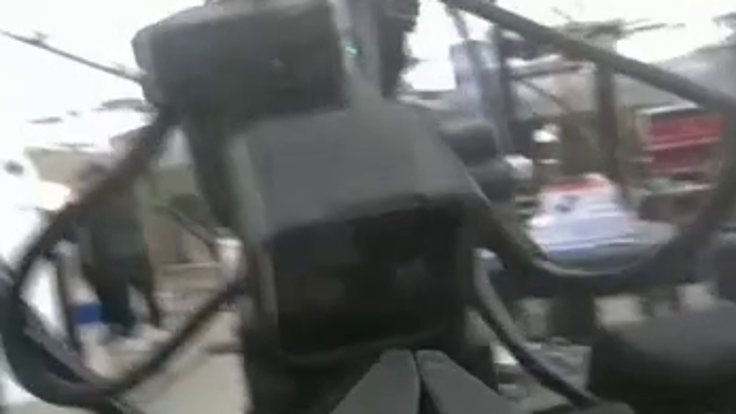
**Report the depth value at the spot at <47, 122>. Reply in plain English.**
Somewhere near 424.3 centimeters.

**What depth does the camera see the spot at <652, 332> at? Reply in plain English.**
I'd estimate 16.7 centimeters.

**camera to the spot at <626, 376> distance pls
Reply in plain English.**
About 16.1 centimeters.

**I wonder if the spot at <5, 49> is further away from the camera than the spot at <412, 306>. Answer yes or no.**
yes

**How distant is the spot at <363, 136> from the spot at <652, 332>? Reply in plain English.**
I get 8.4 centimeters.

**Please report the distance between the lens and the spot at <395, 291>. Reply in plain English.**
About 15.8 centimeters.

**So how far away from us is the spot at <363, 136> in this picture? Reply in plain English.**
I'd say 15.9 centimeters.

